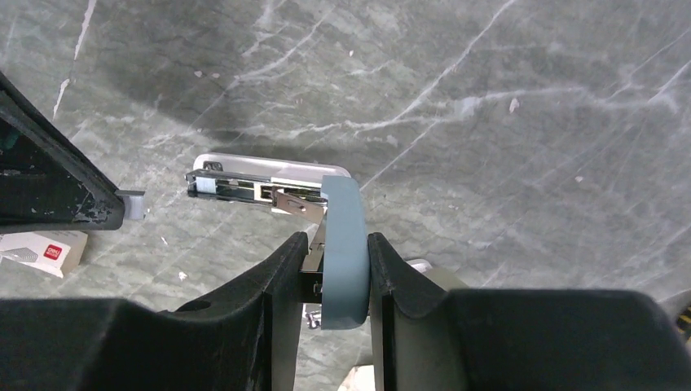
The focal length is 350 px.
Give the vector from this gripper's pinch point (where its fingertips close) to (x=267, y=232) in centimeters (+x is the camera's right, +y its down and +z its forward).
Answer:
(-5.5, 0.9, 10.7)

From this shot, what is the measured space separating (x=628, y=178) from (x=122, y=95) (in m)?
0.358

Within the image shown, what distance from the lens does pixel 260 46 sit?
8.69 inches

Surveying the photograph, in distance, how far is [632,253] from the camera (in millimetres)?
278

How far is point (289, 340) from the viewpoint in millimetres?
96

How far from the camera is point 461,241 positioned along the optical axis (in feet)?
0.875

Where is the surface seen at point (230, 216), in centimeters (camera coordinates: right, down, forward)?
(-8.6, 1.6, 25.1)

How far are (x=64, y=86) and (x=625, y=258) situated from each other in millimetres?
421

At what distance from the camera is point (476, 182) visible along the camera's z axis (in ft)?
0.834

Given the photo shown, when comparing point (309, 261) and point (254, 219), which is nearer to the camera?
point (309, 261)

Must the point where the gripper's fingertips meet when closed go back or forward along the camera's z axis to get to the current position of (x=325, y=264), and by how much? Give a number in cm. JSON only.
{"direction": "back", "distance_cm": 3.6}

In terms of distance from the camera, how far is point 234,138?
236 mm

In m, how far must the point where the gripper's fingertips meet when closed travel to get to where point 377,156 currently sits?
0.108

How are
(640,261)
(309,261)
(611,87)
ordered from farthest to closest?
(640,261), (611,87), (309,261)

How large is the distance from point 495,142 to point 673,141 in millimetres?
132

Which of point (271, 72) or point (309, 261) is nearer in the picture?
point (309, 261)

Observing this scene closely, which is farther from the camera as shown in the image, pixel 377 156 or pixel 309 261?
pixel 377 156

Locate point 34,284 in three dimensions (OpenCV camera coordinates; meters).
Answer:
(-0.234, 0.067, 0.258)

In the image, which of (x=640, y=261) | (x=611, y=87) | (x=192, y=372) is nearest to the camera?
(x=192, y=372)

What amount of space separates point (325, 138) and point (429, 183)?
8.0cm

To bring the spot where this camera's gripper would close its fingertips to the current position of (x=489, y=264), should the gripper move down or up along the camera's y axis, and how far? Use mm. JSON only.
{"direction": "down", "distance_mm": 36}

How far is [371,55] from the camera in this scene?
22.6 cm

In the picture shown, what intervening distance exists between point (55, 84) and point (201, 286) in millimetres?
164

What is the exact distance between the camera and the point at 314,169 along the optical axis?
0.237m

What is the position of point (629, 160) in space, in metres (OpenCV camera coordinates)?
(0.203, -0.024, 0.255)

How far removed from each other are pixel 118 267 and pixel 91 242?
0.025 meters

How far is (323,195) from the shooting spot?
0.173m
